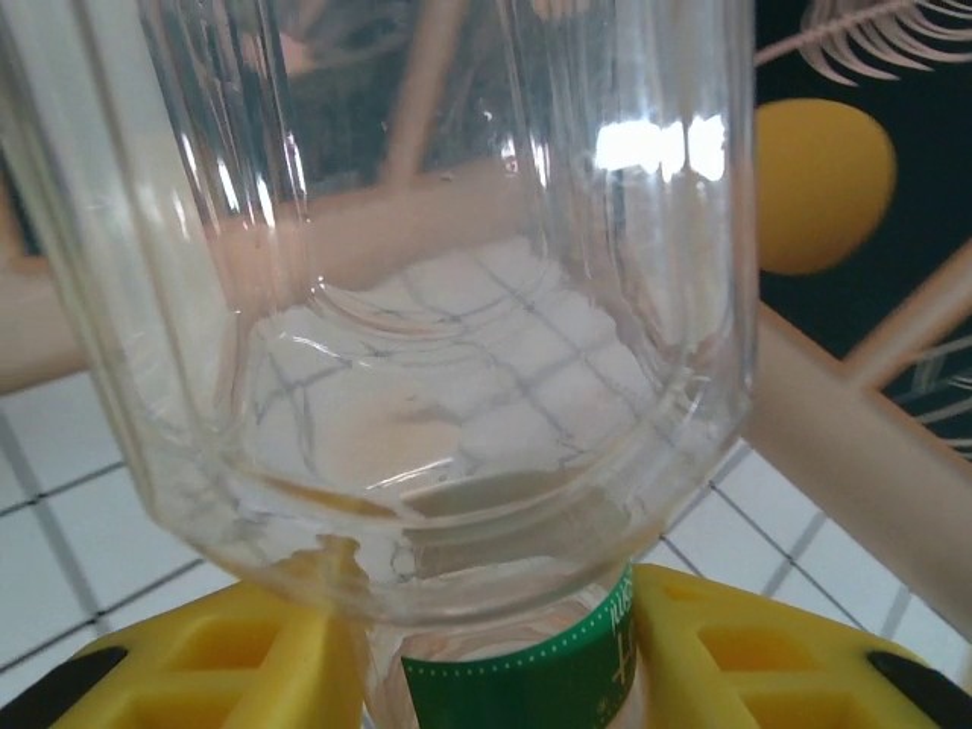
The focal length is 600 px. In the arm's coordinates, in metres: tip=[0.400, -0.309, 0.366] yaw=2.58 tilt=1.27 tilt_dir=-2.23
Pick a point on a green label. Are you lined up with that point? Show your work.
Green label: at (568, 682)
Spot straight below the gripper: below the picture
Offset right in the picture ≈ 0.004 m
Offset up in the picture ≈ -0.019 m (measured parallel to the ground, though from here the point appears above the landing spot)
Picture right, in the arm's axes = (cos(yaw), sin(yaw)) = (cos(2.58), sin(2.58)) = (-0.846, 0.533)
Picture up, in the arm's axes = (-sin(yaw), cos(yaw)) = (-0.533, -0.846)
Move = offset right × picture right + offset up × picture up = 0.004 × (-0.846, 0.533) + (-0.019) × (-0.533, -0.846) = (0.007, 0.018) m
Goal = tip + move = (0.400, -0.309) + (0.007, 0.018) = (0.407, -0.291) m
Length of the move = √(0.007² + 0.018²) = 0.019 m
Lined up (within 0.02 m)? 0.019 < 0.02, so yes
